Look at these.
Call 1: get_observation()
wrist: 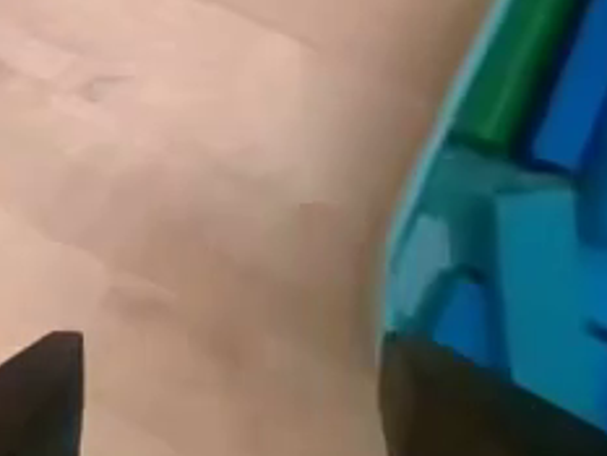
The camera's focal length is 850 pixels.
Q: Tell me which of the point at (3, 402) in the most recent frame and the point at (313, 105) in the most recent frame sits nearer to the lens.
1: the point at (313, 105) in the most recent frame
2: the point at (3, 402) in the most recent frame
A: 2
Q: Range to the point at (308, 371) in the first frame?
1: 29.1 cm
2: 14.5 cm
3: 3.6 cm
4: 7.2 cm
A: 1
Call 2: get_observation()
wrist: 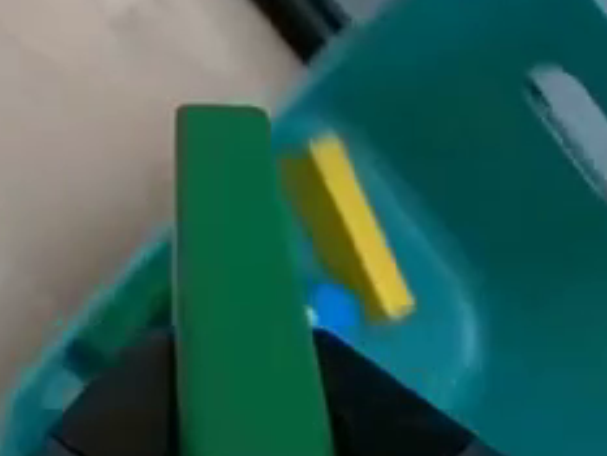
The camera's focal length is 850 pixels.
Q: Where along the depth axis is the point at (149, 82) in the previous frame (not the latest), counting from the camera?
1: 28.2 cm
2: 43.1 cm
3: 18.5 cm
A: 1
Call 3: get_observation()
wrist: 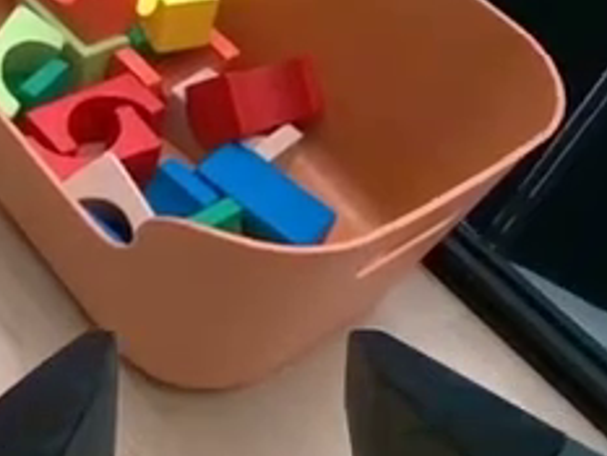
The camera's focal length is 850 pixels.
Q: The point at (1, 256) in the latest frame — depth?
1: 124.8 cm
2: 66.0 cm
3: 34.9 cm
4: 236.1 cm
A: 3
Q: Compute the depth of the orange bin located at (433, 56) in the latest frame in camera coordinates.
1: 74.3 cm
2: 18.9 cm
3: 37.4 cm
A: 3
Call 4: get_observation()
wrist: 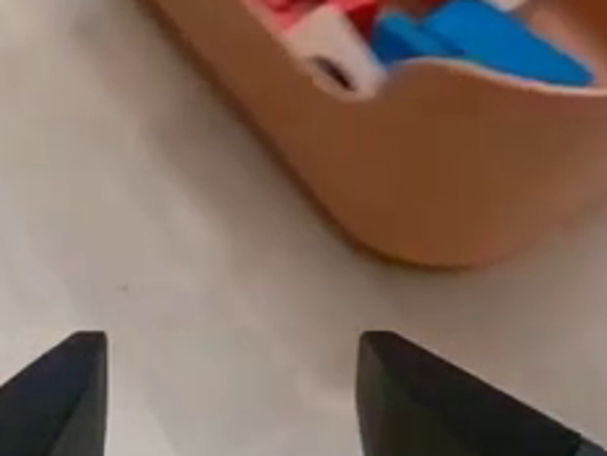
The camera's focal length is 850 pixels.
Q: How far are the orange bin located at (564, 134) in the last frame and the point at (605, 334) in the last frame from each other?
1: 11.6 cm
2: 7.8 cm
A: 1
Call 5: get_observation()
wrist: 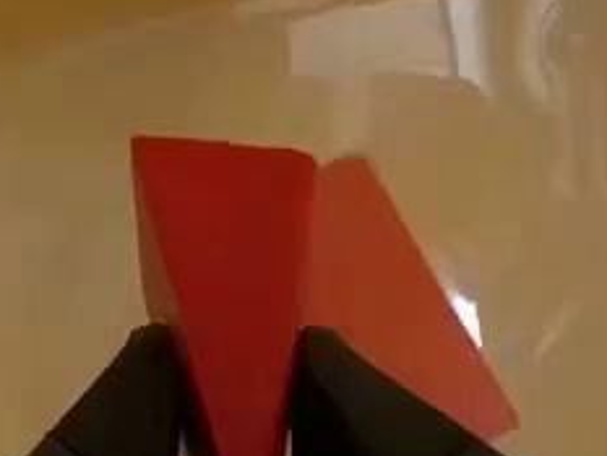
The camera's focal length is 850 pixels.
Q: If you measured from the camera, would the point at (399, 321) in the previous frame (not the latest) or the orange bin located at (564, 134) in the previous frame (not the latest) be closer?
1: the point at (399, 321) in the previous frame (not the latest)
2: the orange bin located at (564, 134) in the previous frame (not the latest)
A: 2
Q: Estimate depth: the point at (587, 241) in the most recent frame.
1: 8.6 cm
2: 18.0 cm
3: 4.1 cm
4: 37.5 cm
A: 2
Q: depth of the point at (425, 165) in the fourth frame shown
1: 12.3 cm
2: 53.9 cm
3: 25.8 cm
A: 3
